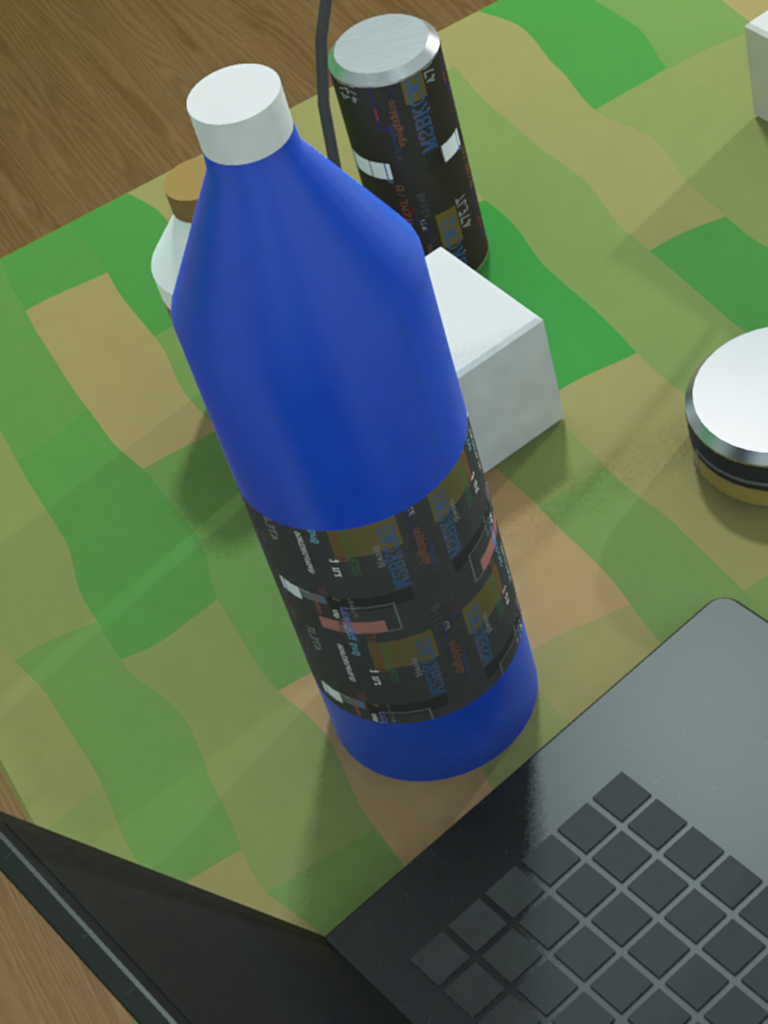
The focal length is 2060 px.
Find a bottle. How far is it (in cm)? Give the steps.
Position in the image: (349, 441)
Edge pixels: (229, 466), (456, 375)
Size in the image = sqrt((456 - 229)^2 + (466 - 375)^2) = 245 px
Physical size ≈ 8.6 cm
Depth = focal length * physical size / size in the image = 2060 * 8.6 / 245 = 72.3 cm
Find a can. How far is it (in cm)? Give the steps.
Position in the image: (409, 131)
Edge pixels: (355, 160), (462, 135)
Size in the image = sqrt((462 - 355)^2 + (160 - 135)^2) = 110 px
Physical size ≈ 5.2 cm
Depth = focal length * physical size / size in the image = 2060 * 5.2 / 110 = 97.4 cm
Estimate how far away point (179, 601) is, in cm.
92.7
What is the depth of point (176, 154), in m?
2.57
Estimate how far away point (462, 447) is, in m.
0.73
